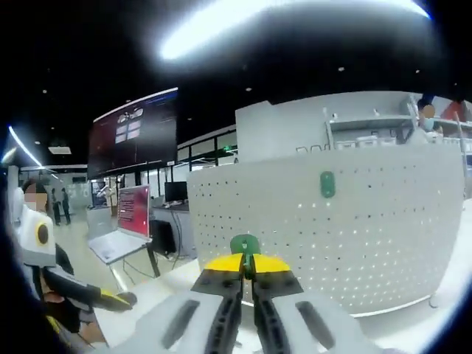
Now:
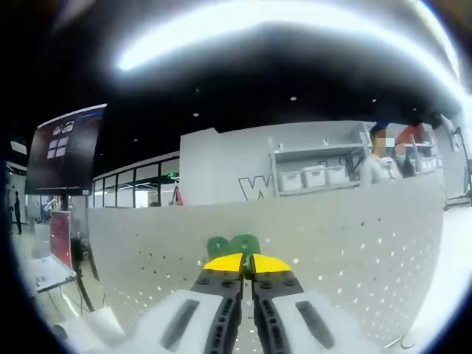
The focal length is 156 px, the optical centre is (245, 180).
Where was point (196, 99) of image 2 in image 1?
[245, 76]
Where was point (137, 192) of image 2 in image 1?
[193, 168]
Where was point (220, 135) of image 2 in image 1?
[274, 107]
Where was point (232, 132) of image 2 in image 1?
[285, 103]
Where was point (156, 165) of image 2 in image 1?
[212, 140]
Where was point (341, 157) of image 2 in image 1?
[392, 128]
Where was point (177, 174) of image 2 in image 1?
[234, 147]
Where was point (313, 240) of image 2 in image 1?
[377, 173]
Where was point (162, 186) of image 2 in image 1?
[220, 159]
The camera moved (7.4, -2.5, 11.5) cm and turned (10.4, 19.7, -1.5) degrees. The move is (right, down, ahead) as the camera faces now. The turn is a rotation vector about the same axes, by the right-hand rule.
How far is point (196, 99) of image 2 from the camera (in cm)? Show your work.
Same point in image 1: (245, 76)
Lens distortion: too large to triangulate
Depth by eye ≈ 211.1 cm
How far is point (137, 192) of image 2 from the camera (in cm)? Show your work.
Same point in image 1: (193, 168)
Lens distortion: too large to triangulate
Depth by eye ≈ 369.3 cm
